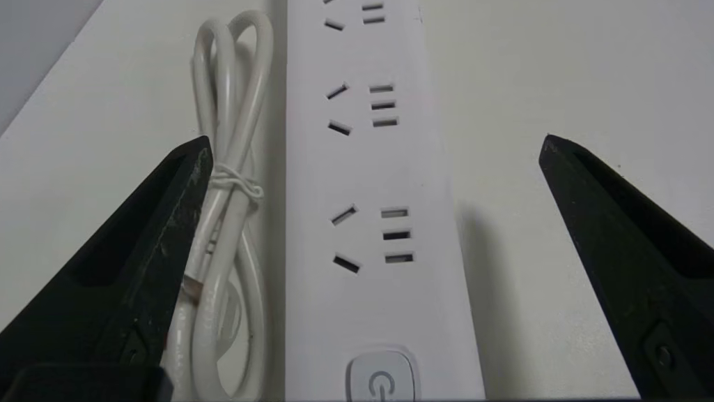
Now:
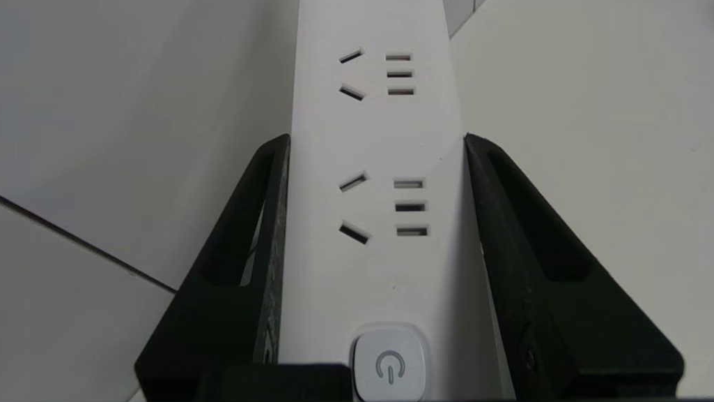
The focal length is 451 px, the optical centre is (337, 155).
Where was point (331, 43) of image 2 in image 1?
moved
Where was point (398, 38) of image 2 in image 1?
moved
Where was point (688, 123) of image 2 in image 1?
[564, 102]
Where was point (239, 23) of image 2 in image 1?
out of view
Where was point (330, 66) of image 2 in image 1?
moved
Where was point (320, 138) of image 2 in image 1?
moved
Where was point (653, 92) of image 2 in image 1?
[483, 50]
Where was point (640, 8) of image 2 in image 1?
out of view
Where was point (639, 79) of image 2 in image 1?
[451, 29]
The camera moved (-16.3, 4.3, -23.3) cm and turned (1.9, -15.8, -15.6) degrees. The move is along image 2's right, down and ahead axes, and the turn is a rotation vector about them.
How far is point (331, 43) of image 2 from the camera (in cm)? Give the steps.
Same point in image 1: it moved, so can't triangulate
Depth by eye: about 13.4 cm
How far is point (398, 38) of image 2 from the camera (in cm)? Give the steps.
Same point in image 1: it moved, so can't triangulate
Depth by eye: about 13.5 cm
